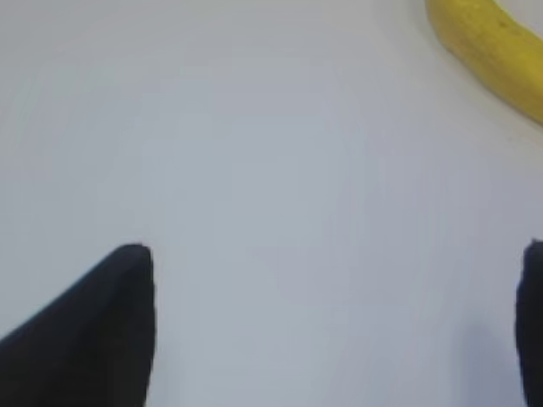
I need the approach-axis distance from the fingertips to the banana seen at (519, 35).
12.1 in
gripper has to go right for the banana seen at (519, 35)? Write 1 for yes and 0 for no.
1
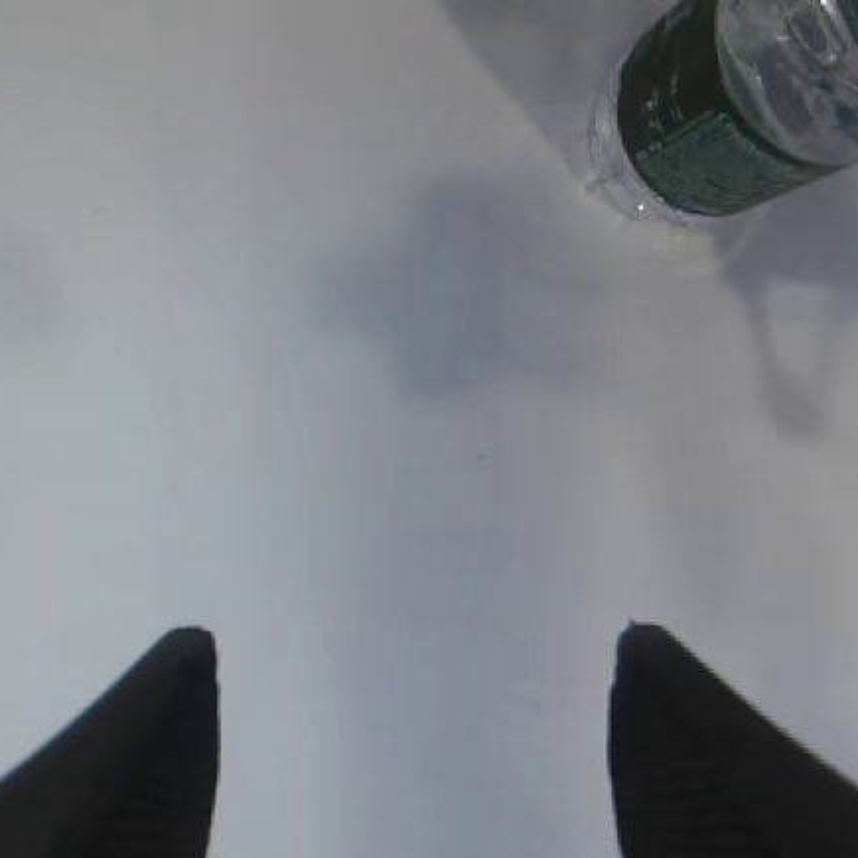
I need the approach-axis distance from the fingertips to the bottle seen at (772, 99).
5.6 in
gripper has to go right for the bottle seen at (772, 99)? Write 1 for yes and 0 for no.
1
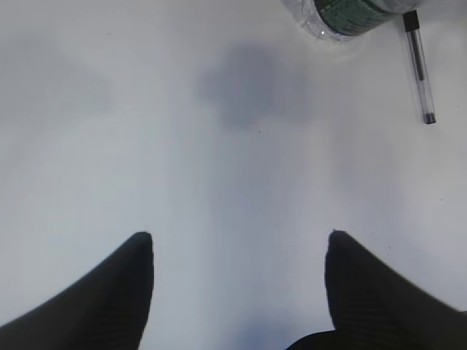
I need the approach-axis distance from the fingertips to the pen seen at (419, 65).
9.5 in
gripper has to go right for the pen seen at (419, 65)? Write 1 for yes and 0 for no.
1
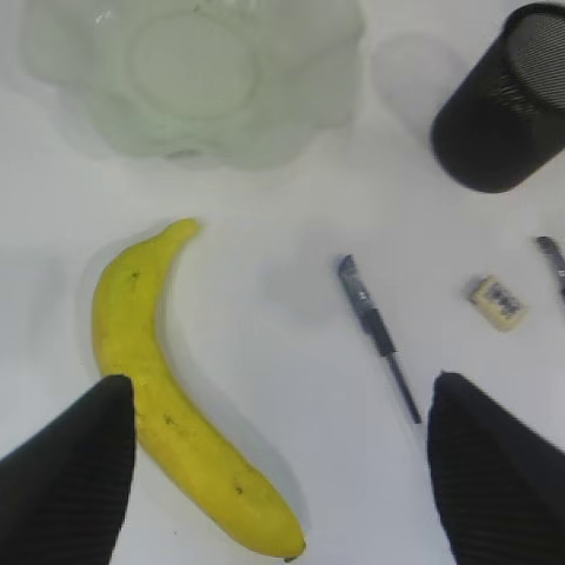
I need the approach-axis distance from the fingertips to the pale green plate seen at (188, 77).
12.8 in
gripper has to go right for the pale green plate? Write 1 for yes and 0 for no.
0
